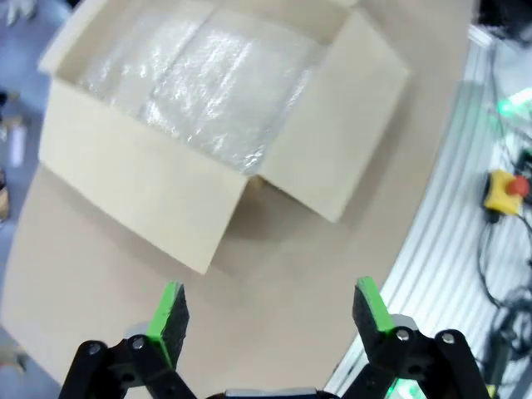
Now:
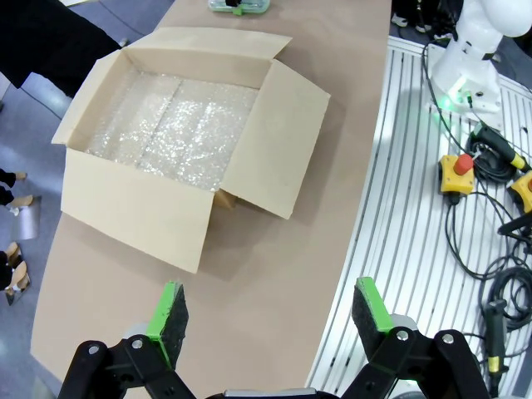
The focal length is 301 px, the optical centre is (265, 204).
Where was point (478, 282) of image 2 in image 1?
[494, 308]
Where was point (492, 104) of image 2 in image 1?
out of view
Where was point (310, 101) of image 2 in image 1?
[386, 74]
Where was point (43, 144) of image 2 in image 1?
hidden
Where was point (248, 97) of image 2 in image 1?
[302, 46]
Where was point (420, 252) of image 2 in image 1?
[449, 266]
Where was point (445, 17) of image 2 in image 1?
[494, 8]
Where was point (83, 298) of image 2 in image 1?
[59, 267]
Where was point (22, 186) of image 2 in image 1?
[12, 107]
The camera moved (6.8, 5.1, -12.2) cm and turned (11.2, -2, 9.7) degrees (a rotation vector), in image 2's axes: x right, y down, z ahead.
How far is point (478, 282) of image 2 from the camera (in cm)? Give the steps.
Match in image 1: (494, 308)
Lens distortion: too large to triangulate
Depth ≈ 55.5 cm
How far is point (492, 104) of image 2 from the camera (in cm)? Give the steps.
Match in image 1: out of view, so can't triangulate
Depth ≈ 62.7 cm
